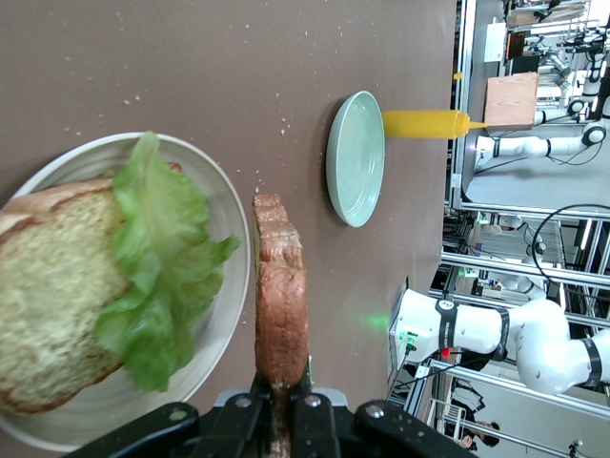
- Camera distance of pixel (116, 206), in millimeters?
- roughly 210 mm
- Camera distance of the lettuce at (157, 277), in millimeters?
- roughly 221 mm
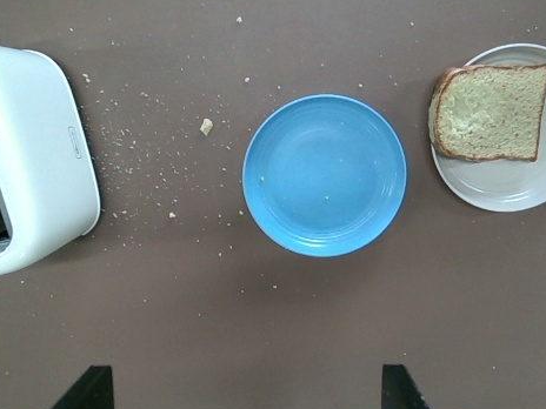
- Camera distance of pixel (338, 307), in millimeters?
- roughly 610 mm
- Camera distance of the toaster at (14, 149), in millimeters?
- roughly 416 mm
